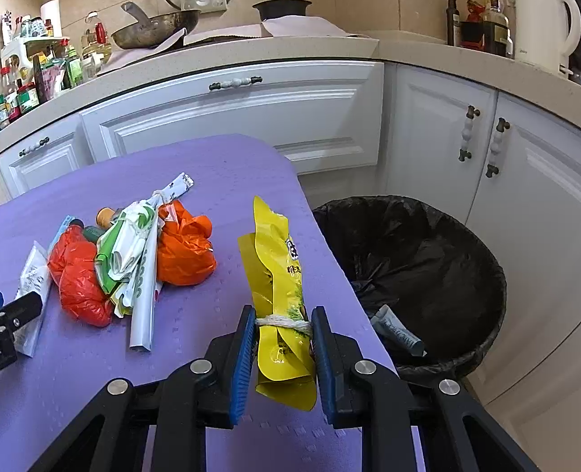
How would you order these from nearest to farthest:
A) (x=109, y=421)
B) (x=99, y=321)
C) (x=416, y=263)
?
(x=109, y=421), (x=99, y=321), (x=416, y=263)

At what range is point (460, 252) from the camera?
0.33 m

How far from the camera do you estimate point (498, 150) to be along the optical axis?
0.36 m

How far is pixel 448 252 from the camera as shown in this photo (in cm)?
34.3

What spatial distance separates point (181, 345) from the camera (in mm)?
140

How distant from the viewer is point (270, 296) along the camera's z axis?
11.3 centimetres

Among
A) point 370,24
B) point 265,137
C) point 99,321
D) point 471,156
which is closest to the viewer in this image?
point 99,321

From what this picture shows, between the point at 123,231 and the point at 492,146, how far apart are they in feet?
1.75

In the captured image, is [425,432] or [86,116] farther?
[86,116]

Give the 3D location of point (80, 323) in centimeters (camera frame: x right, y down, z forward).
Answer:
(-15.1, 6.1, 14.9)

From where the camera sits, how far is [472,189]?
0.48 m

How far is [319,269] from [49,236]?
0.32m

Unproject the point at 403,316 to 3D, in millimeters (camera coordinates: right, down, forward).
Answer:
(162, 114, 362)

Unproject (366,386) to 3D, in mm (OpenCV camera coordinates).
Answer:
(22, 42, 67)

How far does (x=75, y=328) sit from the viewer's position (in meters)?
0.15

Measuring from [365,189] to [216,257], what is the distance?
2.487 feet

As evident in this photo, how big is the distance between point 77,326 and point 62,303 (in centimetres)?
3.1

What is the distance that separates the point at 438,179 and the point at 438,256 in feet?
1.02

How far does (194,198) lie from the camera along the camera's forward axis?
27.0 centimetres

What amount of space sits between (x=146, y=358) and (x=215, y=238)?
110 millimetres

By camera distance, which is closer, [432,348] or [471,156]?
[432,348]

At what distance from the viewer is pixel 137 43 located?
60.1 centimetres

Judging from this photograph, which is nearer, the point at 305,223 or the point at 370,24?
the point at 305,223
